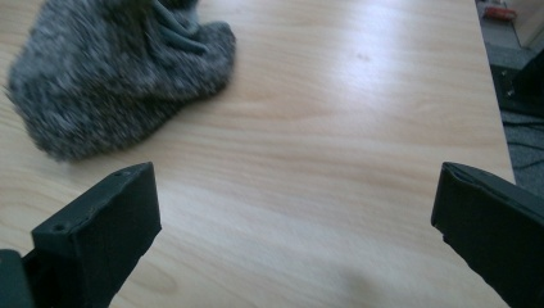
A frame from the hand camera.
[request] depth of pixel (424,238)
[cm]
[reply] 13.5 cm
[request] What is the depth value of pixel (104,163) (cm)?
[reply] 15.7 cm
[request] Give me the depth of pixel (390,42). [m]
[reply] 0.230 m
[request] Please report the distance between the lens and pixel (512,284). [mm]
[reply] 65 mm
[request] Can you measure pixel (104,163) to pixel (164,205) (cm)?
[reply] 4.7 cm
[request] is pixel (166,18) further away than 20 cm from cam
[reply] No
